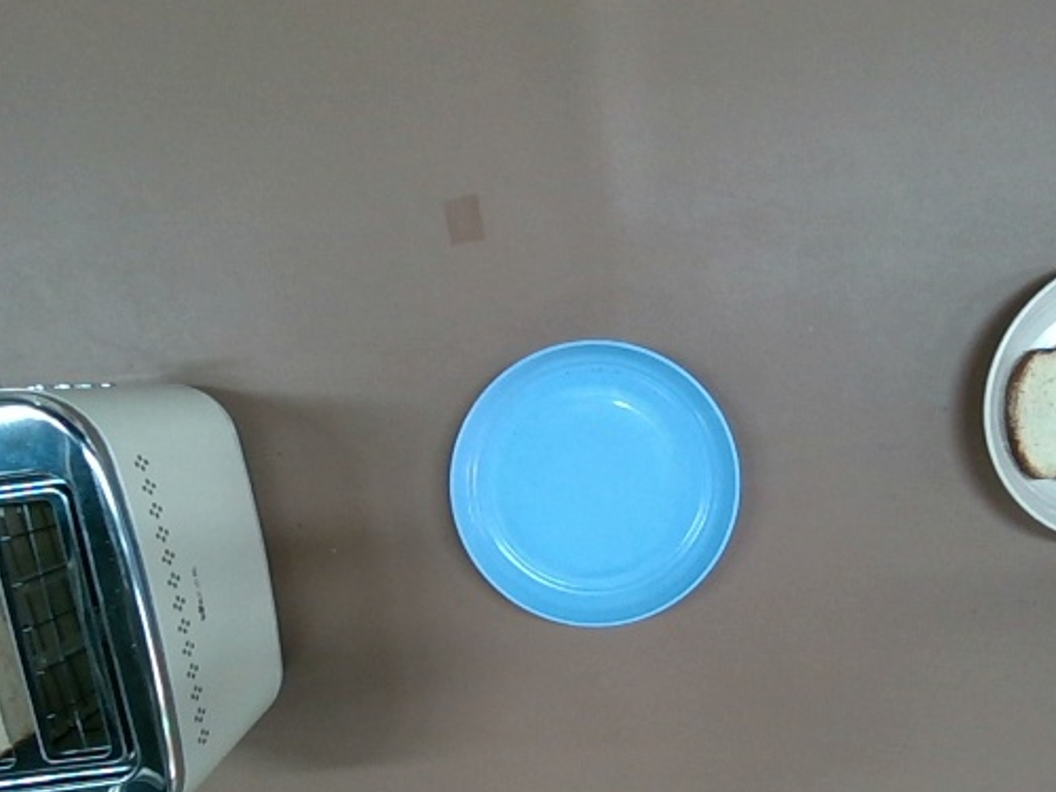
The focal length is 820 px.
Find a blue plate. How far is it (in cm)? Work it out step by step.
Position in the image: (594, 459)
Opposite edges: (494, 585), (695, 383)
Size in pixels = √((695 - 494)² + (585 - 383)²) = 285 px
Actual size ≈ 19.8 cm
Distance from the camera = focal length · actual size / size in pixels = 820 · 19.8 / 285 = 57.0 cm
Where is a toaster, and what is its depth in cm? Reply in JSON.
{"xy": [98, 501], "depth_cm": 40.7}
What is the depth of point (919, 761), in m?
0.62
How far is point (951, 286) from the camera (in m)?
0.56
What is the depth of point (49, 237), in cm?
56.0
